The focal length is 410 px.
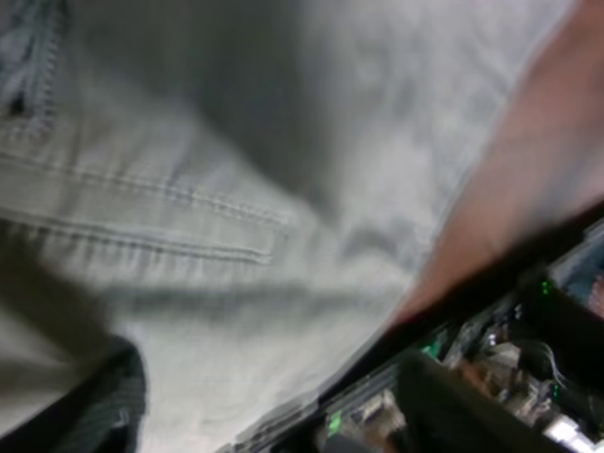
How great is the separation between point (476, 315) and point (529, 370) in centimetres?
9.0

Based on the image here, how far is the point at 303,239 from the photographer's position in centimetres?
17.4

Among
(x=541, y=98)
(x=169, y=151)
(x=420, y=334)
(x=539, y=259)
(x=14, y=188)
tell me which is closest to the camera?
(x=14, y=188)

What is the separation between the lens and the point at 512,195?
30.2cm

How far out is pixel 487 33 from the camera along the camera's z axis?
17.3 centimetres

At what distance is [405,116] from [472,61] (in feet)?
0.129

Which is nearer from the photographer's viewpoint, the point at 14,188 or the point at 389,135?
the point at 14,188

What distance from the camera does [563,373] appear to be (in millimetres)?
354

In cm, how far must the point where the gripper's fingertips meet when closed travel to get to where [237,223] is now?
6.2

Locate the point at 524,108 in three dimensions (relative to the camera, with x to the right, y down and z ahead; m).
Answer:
(0.122, -0.065, 0.234)

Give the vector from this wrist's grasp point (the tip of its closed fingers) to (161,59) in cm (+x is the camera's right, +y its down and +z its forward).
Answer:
(-2.7, -7.5, 0.3)

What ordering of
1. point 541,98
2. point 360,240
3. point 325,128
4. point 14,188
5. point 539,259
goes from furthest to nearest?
point 539,259
point 541,98
point 360,240
point 325,128
point 14,188

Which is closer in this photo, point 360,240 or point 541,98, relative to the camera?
point 360,240

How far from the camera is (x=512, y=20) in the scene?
0.179 metres

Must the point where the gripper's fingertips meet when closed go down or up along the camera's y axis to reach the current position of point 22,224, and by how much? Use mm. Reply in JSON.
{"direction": "up", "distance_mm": 34}

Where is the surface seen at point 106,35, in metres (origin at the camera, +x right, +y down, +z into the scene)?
(-0.043, -0.042, 0.087)

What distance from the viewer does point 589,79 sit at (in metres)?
0.263

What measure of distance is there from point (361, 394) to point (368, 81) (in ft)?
0.766

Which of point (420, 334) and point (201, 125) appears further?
point (420, 334)

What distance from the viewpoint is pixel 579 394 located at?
1.126ft

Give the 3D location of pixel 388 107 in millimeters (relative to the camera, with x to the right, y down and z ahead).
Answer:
(33, -46, 162)

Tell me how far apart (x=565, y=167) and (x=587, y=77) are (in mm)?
94

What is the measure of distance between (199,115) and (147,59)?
0.070 feet

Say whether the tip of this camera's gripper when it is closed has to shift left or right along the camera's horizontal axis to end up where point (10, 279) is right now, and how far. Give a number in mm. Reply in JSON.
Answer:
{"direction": "left", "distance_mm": 65}

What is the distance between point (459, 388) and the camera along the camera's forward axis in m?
0.078

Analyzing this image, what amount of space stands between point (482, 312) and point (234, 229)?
0.265 metres

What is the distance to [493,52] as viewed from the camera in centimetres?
18.4
